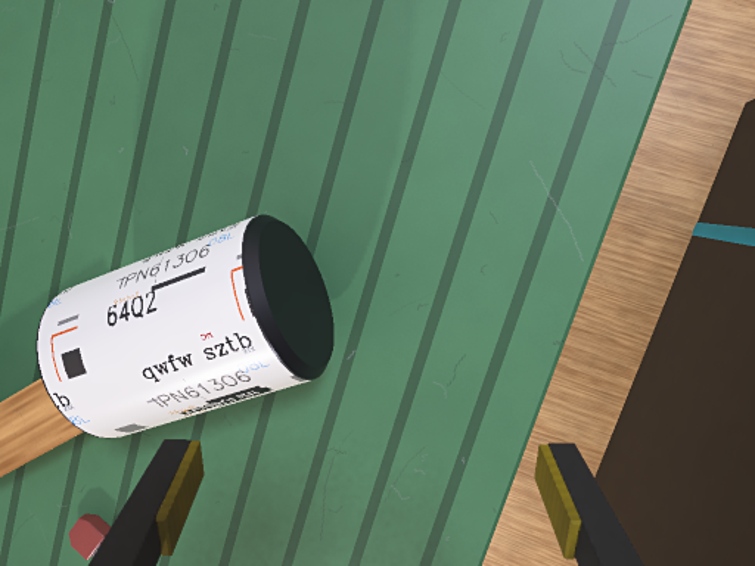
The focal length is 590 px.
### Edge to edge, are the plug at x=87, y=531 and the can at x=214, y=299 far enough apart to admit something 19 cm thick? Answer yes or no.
no

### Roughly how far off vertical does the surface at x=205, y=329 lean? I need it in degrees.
approx. 89°

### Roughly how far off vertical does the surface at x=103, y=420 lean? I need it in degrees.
approx. 49°

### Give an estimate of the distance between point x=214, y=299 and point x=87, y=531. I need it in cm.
approx. 20 cm

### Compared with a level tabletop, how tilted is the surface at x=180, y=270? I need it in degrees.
approx. 42°

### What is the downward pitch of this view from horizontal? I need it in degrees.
approx. 75°

